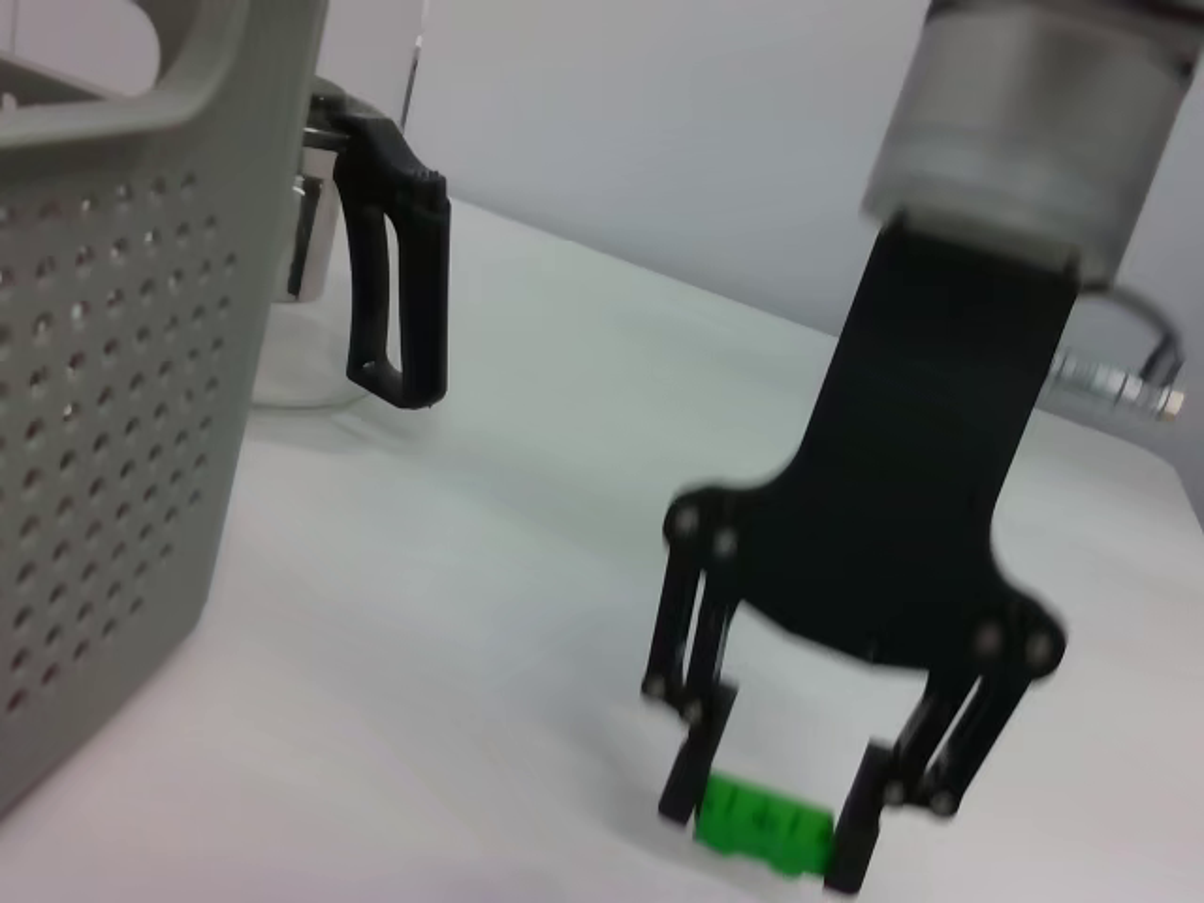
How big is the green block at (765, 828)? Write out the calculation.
Actual size ≈ 3.2 cm
Endpoints: (701, 806), (829, 850)
Size in the image = √((829 - 701)² + (850 - 806)²) = 135 px
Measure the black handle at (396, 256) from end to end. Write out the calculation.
Actual size ≈ 11.0 cm
Endpoints: (387, 118), (406, 407)
Size in the image = √((406 - 387)² + (407 - 118)²) = 290 px
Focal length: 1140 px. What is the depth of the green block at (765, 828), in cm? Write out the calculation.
Depth = focal length · actual size / size in the image = 1140 · 3.2 / 135 = 27.0 cm
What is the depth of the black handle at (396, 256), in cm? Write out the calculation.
Depth = focal length · actual size / size in the image = 1140 · 11.0 / 290 = 43.2 cm
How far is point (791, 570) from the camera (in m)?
0.257
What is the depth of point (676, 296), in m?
0.788
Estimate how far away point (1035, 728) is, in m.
0.412
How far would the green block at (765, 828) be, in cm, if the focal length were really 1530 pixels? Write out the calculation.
Depth = focal length · actual size / size in the image = 1530 · 3.2 / 135 = 36.3 cm
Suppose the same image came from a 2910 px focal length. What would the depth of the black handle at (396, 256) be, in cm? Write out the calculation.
Depth = focal length · actual size / size in the image = 2910 · 11.0 / 290 = 110.4 cm
